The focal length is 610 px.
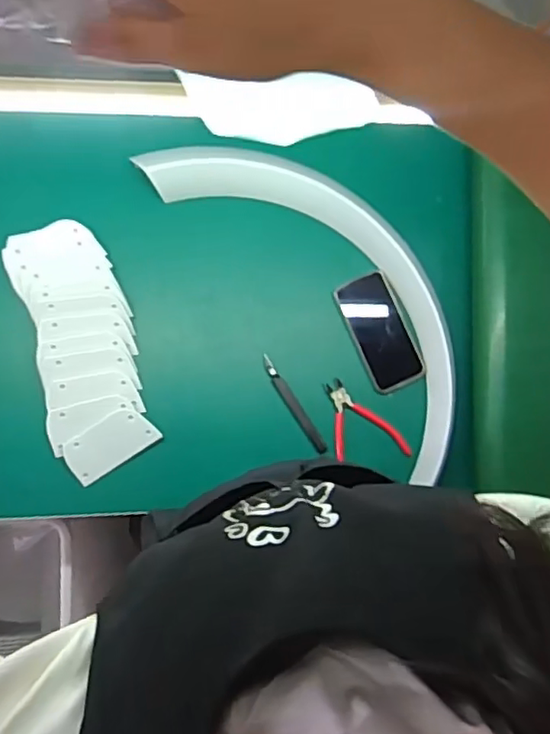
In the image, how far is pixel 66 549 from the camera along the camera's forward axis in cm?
95.8

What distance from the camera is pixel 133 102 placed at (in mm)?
311

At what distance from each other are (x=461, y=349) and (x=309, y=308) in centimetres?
22.6

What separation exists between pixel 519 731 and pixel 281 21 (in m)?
0.30

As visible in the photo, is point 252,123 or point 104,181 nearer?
point 252,123

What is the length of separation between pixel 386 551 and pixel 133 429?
1.817ft

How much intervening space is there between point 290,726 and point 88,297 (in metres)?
0.68

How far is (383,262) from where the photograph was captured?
86.1 centimetres

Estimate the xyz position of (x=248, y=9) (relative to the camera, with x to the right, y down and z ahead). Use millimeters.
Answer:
(-11, -154, 276)

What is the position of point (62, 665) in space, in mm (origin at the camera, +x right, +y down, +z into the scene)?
(-106, 149, 300)

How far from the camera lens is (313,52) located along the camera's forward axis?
279 mm

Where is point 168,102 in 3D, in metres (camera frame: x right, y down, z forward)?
(-0.052, -0.129, 0.313)

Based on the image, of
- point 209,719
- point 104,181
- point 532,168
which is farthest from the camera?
point 104,181

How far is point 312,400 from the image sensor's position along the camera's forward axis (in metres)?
0.86

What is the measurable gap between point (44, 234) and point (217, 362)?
0.28m

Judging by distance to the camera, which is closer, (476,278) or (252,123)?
(252,123)

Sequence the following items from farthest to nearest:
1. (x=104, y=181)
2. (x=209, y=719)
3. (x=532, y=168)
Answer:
1. (x=104, y=181)
2. (x=532, y=168)
3. (x=209, y=719)

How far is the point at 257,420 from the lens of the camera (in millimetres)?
869

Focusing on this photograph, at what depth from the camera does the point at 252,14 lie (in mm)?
277

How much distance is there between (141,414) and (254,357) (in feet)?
0.57

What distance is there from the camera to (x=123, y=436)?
0.82 meters

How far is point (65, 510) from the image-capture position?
85.9 centimetres
